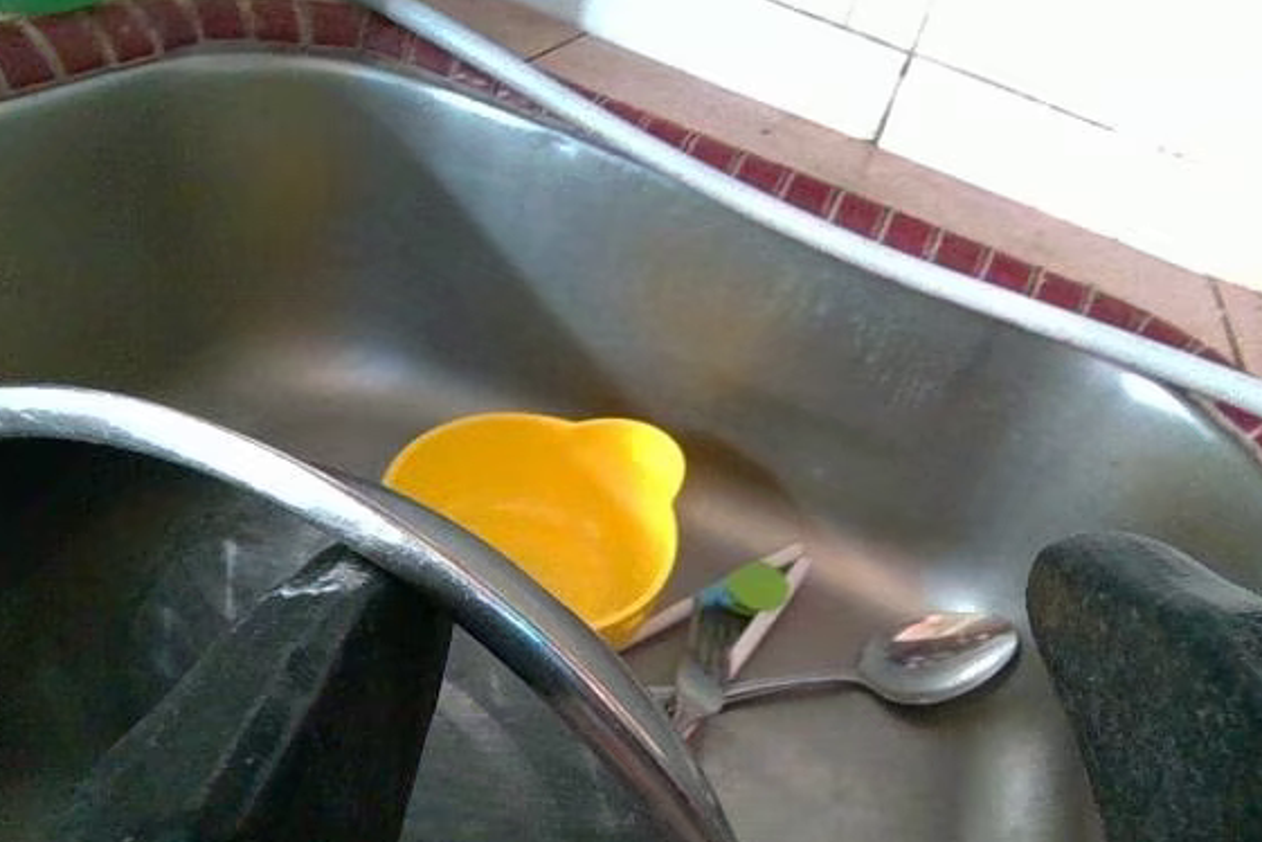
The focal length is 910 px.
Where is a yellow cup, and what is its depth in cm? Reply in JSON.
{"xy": [545, 505], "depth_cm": 33.5}
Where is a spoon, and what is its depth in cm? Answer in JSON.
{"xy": [927, 651], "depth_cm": 35.1}
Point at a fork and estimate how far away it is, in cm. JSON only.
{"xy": [700, 651], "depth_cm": 34.3}
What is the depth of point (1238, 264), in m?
0.353
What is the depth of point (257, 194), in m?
0.326
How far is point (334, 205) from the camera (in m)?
0.339
